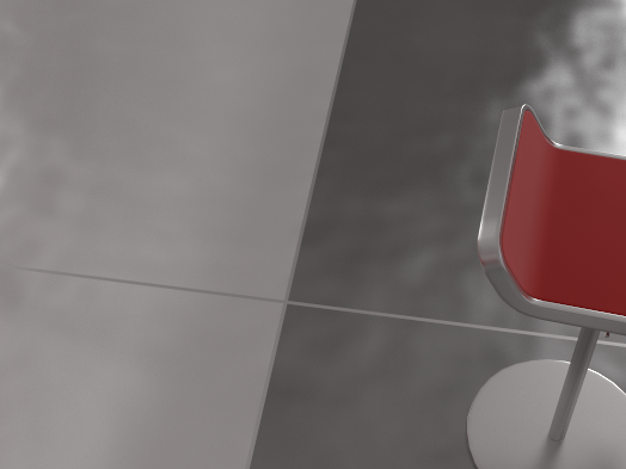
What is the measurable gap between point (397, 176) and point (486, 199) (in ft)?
3.93

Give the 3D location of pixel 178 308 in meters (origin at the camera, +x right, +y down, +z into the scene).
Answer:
(-0.34, 0.19, 2.73)

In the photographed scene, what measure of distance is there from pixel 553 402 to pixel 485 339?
24cm

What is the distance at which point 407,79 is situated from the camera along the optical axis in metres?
3.28

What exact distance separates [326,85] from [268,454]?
1.28 m

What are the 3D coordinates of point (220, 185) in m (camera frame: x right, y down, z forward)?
(-0.26, -0.14, 3.00)

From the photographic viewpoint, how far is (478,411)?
2505 millimetres

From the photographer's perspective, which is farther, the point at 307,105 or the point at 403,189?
the point at 307,105

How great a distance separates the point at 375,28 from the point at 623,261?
1776 millimetres

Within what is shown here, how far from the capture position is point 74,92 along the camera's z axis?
128 inches

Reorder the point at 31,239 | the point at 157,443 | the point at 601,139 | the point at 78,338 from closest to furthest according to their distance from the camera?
the point at 157,443 → the point at 78,338 → the point at 31,239 → the point at 601,139

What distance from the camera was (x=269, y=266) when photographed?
2.81 m

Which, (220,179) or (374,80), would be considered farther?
(374,80)

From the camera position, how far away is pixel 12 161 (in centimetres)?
307

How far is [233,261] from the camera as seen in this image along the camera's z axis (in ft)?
9.26

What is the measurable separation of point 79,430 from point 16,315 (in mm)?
393

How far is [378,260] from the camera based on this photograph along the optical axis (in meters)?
2.82

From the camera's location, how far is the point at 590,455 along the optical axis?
243 cm

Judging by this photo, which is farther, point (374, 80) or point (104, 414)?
point (374, 80)

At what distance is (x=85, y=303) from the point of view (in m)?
2.74

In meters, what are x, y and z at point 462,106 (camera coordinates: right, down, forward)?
(0.45, -0.39, 3.20)

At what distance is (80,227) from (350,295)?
77 centimetres

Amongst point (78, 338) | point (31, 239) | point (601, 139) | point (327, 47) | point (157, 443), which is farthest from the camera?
point (327, 47)
